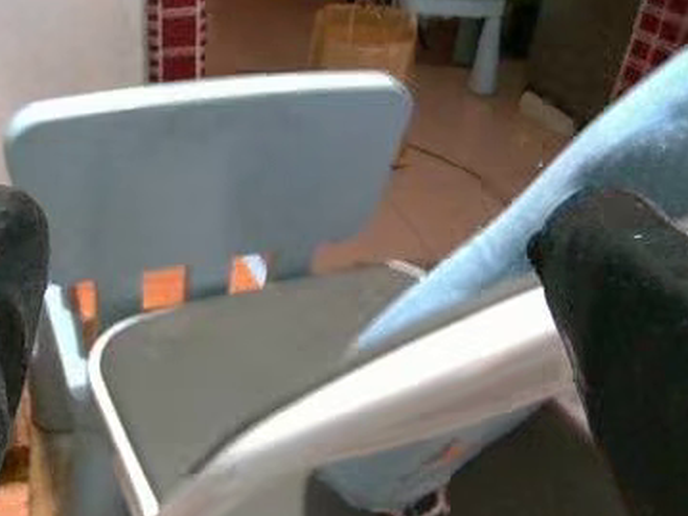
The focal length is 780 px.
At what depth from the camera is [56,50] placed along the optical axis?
894 millimetres

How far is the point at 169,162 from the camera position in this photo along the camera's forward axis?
0.67 meters

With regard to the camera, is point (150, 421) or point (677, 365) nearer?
point (677, 365)

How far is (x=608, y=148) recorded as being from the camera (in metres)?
0.37

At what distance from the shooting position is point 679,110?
35.5cm

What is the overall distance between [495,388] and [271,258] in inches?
21.37

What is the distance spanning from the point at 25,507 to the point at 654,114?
0.72m

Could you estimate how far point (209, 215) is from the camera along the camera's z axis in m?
0.73

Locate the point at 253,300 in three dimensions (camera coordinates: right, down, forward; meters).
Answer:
(-0.095, 0.043, 0.803)

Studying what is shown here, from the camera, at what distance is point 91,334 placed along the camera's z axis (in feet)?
2.80

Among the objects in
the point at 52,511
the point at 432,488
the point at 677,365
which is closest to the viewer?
the point at 677,365

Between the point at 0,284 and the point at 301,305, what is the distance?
2.389 feet

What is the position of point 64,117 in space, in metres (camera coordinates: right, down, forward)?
(-0.224, -0.112, 0.589)

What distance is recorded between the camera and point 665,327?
8.0 cm

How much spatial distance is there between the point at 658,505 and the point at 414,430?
8.82 inches

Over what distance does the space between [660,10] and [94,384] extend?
1.22 m

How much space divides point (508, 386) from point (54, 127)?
44.3 centimetres

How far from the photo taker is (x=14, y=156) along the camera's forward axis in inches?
23.31

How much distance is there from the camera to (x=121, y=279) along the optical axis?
0.74 m

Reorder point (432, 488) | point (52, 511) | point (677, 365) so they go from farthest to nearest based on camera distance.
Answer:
point (52, 511)
point (432, 488)
point (677, 365)

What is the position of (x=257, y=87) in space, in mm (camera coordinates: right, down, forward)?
(-77, -152, 674)

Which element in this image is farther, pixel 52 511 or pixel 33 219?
pixel 52 511

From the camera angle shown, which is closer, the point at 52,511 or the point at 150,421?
the point at 150,421
